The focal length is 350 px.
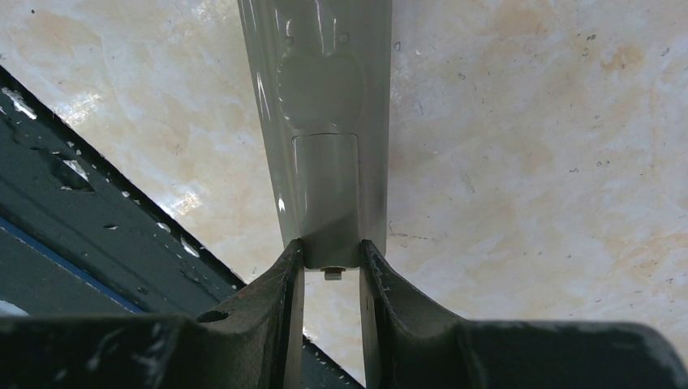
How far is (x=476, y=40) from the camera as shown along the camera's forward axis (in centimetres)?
13.0

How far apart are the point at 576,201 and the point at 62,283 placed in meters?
0.28

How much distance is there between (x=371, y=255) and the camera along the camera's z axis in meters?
0.12

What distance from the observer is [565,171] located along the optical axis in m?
0.17

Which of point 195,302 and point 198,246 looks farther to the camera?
point 195,302

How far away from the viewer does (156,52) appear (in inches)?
5.13

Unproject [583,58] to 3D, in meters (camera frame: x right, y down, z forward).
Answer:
(0.093, -0.054, 0.135)

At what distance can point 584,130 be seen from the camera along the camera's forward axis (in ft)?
0.50

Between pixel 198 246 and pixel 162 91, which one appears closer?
pixel 162 91

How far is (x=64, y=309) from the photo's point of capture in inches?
8.10

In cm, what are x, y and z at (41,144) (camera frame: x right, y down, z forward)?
(-13.1, -2.3, 15.0)

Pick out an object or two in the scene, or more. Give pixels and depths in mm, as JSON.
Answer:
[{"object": "remote", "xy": [325, 121], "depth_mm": 123}]

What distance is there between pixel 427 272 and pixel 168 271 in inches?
5.83

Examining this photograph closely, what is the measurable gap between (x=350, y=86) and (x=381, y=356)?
0.275 feet

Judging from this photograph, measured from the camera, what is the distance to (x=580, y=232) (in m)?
0.19

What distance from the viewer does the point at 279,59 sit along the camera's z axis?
0.374 feet

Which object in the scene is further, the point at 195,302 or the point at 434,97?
the point at 195,302

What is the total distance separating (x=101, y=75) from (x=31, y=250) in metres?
0.11
